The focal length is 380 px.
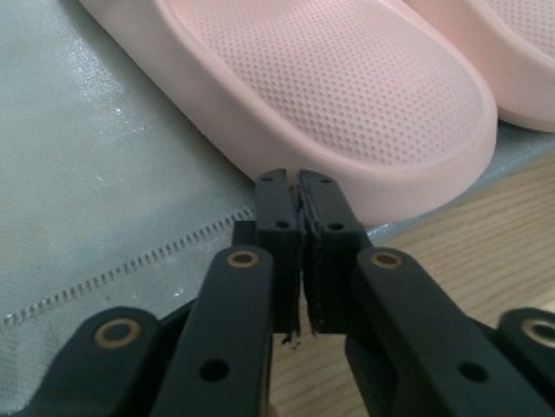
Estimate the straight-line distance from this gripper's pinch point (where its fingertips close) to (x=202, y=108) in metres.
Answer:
0.034

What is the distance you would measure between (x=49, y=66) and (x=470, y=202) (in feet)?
0.554

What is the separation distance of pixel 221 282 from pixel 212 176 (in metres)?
0.067

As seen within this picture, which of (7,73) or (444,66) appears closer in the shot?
(444,66)

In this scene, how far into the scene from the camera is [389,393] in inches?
2.66

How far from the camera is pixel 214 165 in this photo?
13.1cm

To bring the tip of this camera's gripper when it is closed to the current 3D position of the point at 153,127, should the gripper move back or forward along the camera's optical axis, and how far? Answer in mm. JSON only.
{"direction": "forward", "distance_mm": 29}

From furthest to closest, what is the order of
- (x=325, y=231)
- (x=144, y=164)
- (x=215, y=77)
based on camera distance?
(x=144, y=164), (x=215, y=77), (x=325, y=231)

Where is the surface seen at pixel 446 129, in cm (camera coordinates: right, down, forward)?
(4.4, -2.0, 9.8)

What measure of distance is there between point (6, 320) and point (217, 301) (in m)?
0.077

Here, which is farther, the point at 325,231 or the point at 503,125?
the point at 503,125

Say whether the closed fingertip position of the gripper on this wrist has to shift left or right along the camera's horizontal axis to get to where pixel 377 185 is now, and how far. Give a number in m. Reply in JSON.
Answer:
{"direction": "right", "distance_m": 0.023}

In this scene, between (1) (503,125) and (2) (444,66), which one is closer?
(2) (444,66)

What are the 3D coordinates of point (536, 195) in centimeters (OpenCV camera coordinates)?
(9.7, -0.5, 14.2)

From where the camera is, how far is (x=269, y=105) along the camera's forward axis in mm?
98

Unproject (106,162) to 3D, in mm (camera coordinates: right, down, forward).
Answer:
(-59, -16, 128)

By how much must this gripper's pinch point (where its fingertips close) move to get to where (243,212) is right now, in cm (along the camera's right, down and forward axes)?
(-1.3, 0.6, 1.5)

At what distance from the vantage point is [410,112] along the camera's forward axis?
0.098 metres

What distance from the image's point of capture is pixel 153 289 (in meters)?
0.109

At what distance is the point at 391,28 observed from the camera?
4.60 inches

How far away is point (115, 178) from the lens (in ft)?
0.411

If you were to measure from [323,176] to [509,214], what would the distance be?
84 mm

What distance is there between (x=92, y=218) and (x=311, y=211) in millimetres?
73

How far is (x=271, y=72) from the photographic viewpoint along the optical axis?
112 mm

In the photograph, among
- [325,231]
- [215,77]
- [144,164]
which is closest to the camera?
[325,231]

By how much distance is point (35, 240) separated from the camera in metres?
0.113
